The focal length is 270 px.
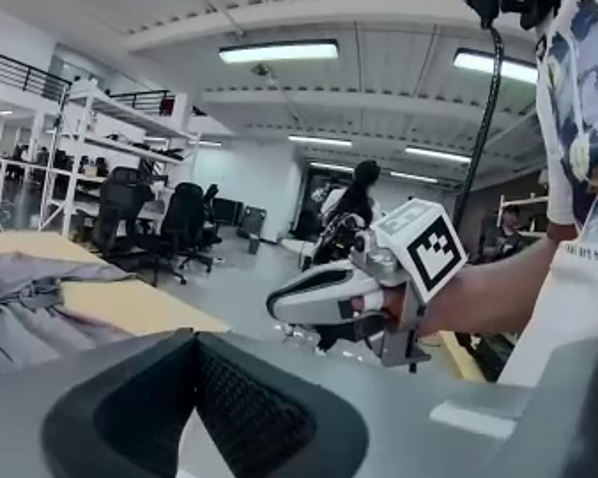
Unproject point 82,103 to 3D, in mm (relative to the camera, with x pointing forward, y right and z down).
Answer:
(1996, -2250, -1491)

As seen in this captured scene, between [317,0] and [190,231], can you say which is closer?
[317,0]

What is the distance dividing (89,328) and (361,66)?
11.806 ft

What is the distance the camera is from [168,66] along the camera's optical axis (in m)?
3.119

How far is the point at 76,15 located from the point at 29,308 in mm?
3275

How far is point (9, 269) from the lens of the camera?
1.439ft

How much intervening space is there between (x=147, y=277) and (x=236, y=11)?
2919 millimetres

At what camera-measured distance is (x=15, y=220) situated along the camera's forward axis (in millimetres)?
2007

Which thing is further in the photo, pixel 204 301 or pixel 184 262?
pixel 184 262

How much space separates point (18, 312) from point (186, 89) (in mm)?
4399

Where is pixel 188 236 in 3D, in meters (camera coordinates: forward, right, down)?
(2.819, -1.211, -0.011)

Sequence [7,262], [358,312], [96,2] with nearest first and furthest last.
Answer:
1. [358,312]
2. [7,262]
3. [96,2]

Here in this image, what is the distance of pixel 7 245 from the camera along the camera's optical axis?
591mm

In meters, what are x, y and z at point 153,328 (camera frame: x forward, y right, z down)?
(0.567, -0.331, 0.229)

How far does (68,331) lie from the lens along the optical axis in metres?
0.380

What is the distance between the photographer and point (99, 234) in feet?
6.212

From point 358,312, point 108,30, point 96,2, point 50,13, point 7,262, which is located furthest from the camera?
point 108,30

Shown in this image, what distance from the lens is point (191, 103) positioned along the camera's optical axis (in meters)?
3.881

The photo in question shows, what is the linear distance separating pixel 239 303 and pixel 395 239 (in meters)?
2.827

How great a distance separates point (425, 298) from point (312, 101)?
13.529 feet

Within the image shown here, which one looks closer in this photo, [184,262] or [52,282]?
[52,282]

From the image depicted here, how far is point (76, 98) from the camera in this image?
1.849 meters

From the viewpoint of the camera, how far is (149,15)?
6.370 ft
